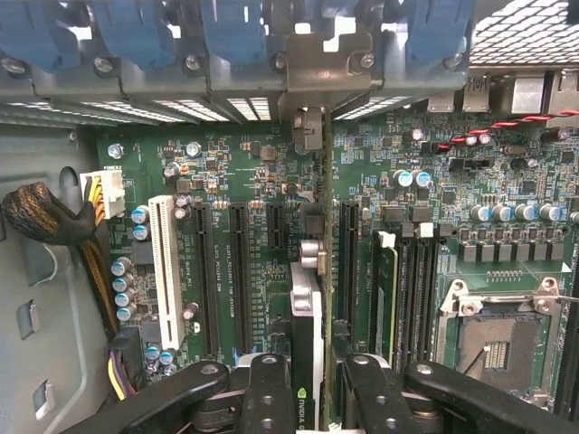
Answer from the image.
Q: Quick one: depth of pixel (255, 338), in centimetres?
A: 21.6 centimetres.
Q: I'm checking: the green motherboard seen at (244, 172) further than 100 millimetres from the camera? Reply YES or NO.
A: YES.
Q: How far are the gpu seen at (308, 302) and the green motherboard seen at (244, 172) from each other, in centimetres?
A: 8.8 centimetres.
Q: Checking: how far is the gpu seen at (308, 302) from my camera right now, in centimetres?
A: 13.9 centimetres.
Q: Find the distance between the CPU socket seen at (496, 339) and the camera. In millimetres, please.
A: 219 millimetres.
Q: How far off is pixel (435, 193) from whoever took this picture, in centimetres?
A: 20.2 centimetres.
